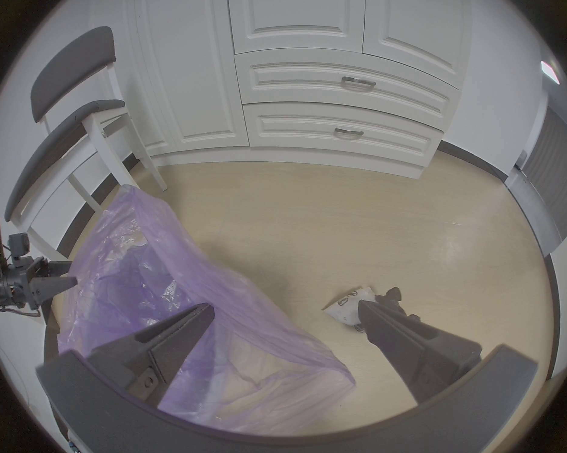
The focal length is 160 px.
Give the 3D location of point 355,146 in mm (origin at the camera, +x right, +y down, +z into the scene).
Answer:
(284, -315, 543)

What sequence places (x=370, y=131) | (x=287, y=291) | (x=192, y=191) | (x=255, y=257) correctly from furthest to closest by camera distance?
1. (x=192, y=191)
2. (x=370, y=131)
3. (x=255, y=257)
4. (x=287, y=291)

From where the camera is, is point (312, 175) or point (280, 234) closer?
point (280, 234)

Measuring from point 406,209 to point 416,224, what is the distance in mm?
72

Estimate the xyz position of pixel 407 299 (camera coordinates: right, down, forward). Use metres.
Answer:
(0.316, 0.185, 0.313)

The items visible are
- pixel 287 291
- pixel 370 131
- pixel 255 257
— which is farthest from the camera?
pixel 370 131

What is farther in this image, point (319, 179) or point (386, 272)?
point (319, 179)

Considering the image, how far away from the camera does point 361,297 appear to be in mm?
285

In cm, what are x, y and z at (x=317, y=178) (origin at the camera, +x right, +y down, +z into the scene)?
(13.4, -19.2, 60.1)

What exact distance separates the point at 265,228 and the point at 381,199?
17.10 inches

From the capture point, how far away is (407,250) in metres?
0.39

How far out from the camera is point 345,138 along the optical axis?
52.9 centimetres

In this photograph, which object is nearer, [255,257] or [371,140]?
[255,257]

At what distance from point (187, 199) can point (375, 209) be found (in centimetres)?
71.3

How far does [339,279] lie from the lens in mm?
364

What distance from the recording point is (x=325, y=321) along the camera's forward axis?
0.31m

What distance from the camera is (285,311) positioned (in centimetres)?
32.6

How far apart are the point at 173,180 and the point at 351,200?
2.644 ft

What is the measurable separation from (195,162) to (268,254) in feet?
2.23

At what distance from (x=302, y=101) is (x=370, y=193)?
412 mm

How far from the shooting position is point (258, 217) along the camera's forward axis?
49.5 cm

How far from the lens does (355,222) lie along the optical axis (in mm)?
465

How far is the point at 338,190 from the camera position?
0.56m
